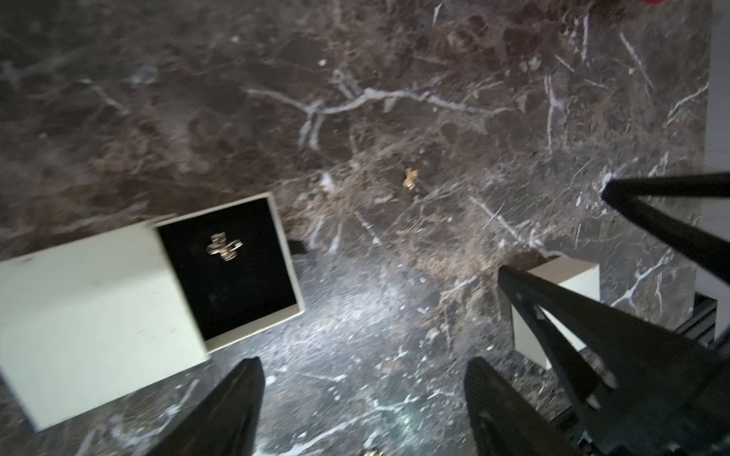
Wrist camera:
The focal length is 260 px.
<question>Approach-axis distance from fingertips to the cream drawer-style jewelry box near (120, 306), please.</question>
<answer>3.6 cm</answer>
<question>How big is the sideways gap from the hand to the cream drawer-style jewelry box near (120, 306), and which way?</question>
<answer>12.2 cm left</answer>
